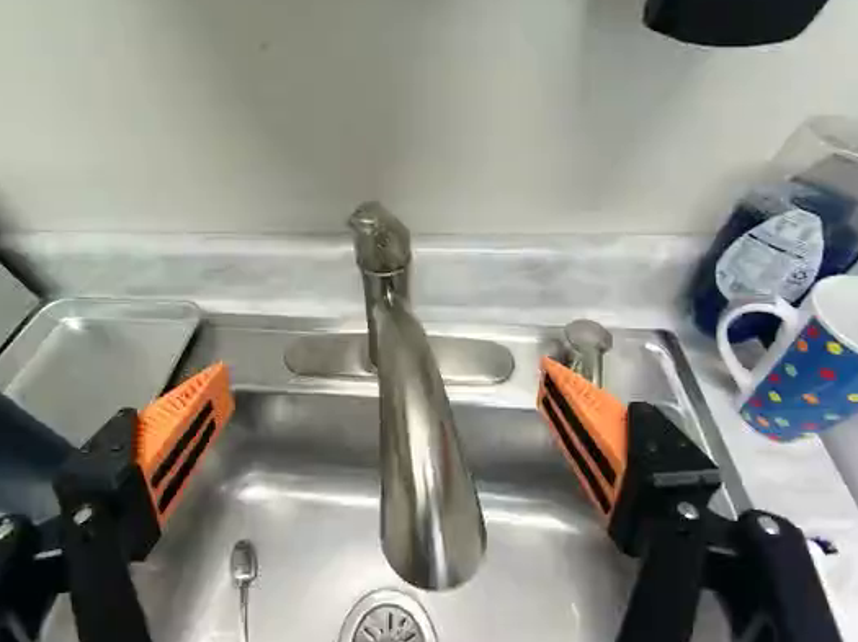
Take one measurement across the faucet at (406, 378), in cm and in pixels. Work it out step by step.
True size ≈ 23.8 cm
Edges: (378, 205), (442, 590)
Size in pixels = √((442 − 378)² + (590 − 205)²) = 390 px
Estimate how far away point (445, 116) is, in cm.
34.8
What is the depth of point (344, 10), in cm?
29.6
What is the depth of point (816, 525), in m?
0.304
